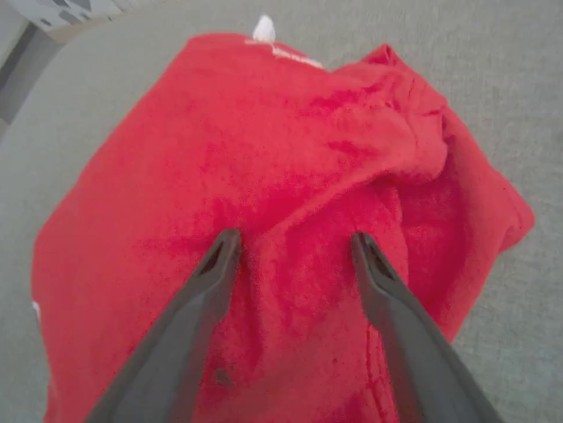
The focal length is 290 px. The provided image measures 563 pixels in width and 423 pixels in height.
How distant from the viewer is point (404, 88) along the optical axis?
5.23 inches

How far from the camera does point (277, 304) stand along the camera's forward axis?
109mm

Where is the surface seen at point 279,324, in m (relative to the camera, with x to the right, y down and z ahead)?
(-0.001, 0.042, 0.108)

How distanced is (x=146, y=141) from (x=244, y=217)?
0.06m

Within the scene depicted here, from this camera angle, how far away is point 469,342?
11.5 centimetres

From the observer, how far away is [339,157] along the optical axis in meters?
0.12

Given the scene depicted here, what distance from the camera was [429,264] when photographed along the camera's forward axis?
0.12 metres

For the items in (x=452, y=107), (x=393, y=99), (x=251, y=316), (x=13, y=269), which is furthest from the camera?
(x=13, y=269)

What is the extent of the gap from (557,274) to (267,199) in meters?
0.12

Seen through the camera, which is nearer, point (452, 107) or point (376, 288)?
point (376, 288)

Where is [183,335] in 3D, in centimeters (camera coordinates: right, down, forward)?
(-2.3, 2.9, 6.8)

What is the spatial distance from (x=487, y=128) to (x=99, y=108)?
315 mm

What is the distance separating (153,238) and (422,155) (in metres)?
0.11

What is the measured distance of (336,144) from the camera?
119 mm

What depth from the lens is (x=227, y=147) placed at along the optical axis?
4.74 inches

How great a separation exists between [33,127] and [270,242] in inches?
14.41

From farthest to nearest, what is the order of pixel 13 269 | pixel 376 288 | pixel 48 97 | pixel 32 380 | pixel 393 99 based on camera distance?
1. pixel 48 97
2. pixel 13 269
3. pixel 32 380
4. pixel 393 99
5. pixel 376 288

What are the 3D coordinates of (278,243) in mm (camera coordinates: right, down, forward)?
(-1, 12, 111)

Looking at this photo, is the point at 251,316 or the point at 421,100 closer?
the point at 251,316

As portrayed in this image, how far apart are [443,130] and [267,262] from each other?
0.322 feet

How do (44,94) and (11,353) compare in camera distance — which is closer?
(11,353)

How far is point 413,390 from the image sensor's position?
0.193ft

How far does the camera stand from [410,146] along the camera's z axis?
0.12 metres
